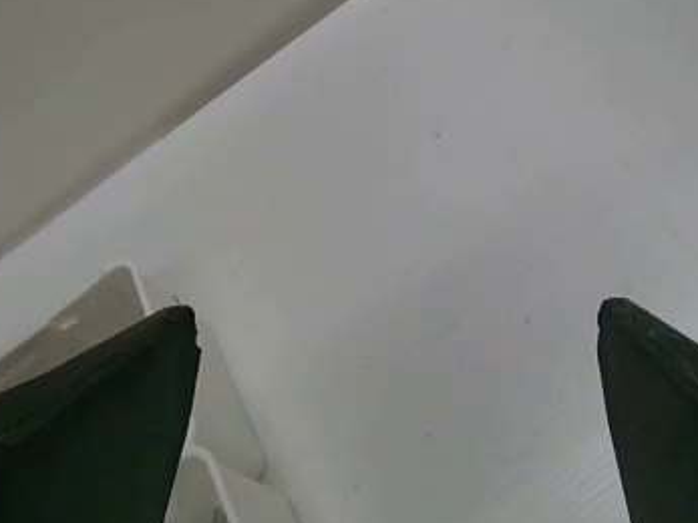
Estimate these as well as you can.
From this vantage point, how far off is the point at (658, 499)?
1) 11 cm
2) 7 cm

1

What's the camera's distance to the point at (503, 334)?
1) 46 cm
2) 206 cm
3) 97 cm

1

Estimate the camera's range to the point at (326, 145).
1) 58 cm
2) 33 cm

1

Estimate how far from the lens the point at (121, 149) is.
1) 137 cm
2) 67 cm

2

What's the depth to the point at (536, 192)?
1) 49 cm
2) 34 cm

1

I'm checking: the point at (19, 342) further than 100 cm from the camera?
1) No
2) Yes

1

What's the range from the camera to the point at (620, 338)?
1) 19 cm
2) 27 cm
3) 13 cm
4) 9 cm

3

